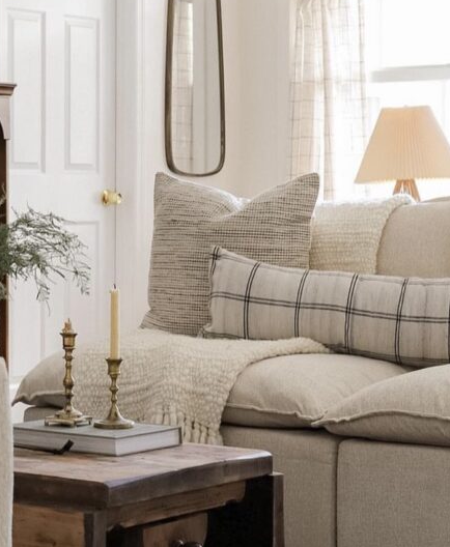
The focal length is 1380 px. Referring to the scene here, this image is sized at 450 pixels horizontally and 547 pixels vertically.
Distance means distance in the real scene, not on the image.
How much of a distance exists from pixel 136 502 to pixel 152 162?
12.5 ft

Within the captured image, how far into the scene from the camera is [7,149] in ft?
16.2

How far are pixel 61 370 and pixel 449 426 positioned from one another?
113 cm

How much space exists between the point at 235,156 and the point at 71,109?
102cm

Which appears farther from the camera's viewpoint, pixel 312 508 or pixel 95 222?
pixel 95 222

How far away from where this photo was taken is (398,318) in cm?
373

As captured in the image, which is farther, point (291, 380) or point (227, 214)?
point (227, 214)

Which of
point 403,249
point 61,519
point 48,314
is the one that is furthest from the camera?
point 48,314

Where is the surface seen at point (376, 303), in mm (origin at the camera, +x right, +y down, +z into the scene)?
(413, 80, 3769)

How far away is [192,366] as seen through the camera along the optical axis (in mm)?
3591

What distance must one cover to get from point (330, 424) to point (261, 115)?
329 centimetres

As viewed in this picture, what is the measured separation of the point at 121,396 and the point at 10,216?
182cm

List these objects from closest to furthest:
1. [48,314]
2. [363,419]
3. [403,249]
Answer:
[363,419] < [403,249] < [48,314]

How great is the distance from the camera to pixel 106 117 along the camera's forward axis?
601 centimetres

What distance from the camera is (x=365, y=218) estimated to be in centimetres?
411

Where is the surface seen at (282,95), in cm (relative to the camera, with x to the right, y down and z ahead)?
(27, -83, 643)

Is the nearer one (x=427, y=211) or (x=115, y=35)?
(x=427, y=211)

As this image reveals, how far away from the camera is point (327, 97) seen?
6.29 m

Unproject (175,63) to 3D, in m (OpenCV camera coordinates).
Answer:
(-0.22, -0.95, 6.23)

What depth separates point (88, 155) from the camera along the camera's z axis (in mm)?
5894

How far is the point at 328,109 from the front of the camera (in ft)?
20.6

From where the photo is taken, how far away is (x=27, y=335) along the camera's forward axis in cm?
559

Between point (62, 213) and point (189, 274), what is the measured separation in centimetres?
176
